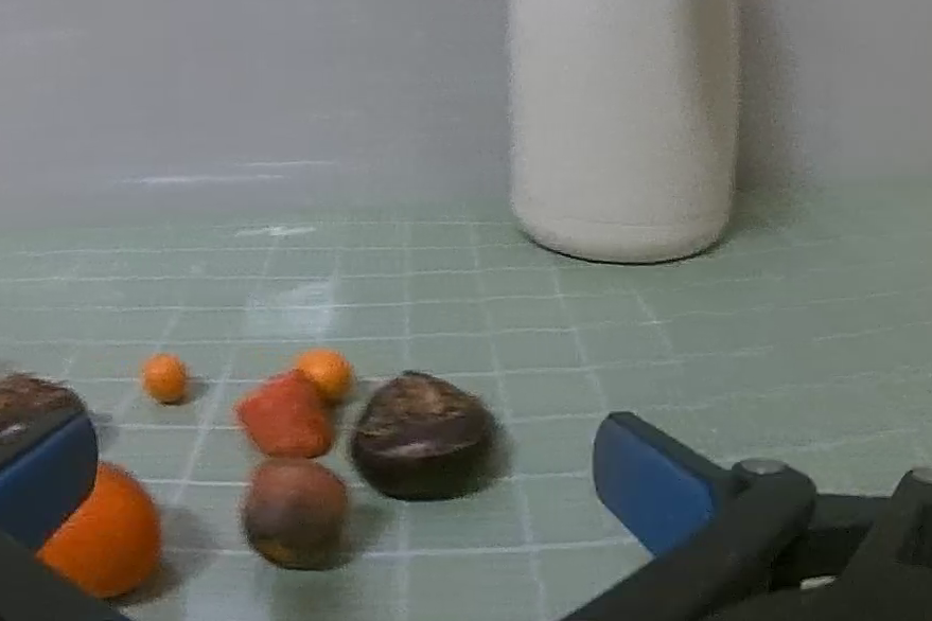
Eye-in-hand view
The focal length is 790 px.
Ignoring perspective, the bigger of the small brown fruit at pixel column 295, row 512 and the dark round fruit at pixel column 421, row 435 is the dark round fruit.
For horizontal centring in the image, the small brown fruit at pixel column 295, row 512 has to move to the right.
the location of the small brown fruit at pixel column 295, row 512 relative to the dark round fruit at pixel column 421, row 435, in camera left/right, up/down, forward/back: 0.04 meters to the left, 0.01 meters down and 0.03 meters back
